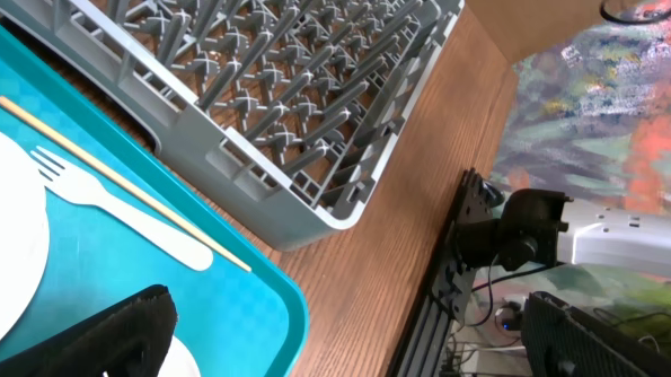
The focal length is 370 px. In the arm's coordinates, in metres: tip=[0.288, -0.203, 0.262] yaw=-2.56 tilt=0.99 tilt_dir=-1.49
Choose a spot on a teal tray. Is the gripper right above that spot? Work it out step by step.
Teal tray: pixel (241, 330)
Going straight down, the gripper lands at: (152, 308)
Error right in the image ≈ 0.079 m
Error up in the image ≈ -0.017 m
Image right, in the arm's axes = (cos(yaw), sin(yaw)) = (cos(-2.56), sin(-2.56)) = (-0.836, -0.549)
Image up, in the arm's axes = (-sin(yaw), cos(yaw)) = (0.549, -0.836)
Move = error right * image right + error up * image up = 0.079 * (-0.836, -0.549) + (-0.017) * (0.549, -0.836) = (-0.075, -0.029) m
Target = tip + move = (0.288, -0.203) + (-0.075, -0.029) = (0.213, -0.232) m
Length of the move = sqrt((-0.075)^2 + (-0.029)^2) = 0.080 m
Lined up (within 0.02 m)? 0.080 >= 0.02, so no
